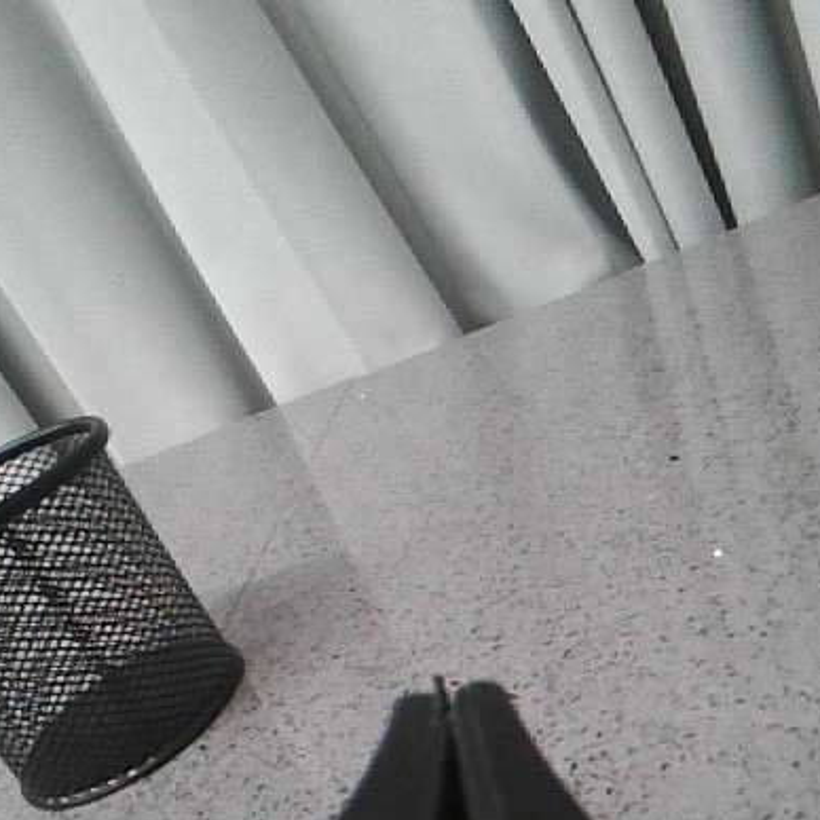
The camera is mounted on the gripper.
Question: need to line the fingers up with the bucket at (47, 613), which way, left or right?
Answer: Left.

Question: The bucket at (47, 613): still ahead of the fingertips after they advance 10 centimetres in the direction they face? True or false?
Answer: True.

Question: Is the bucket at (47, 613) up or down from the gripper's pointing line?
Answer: Down.

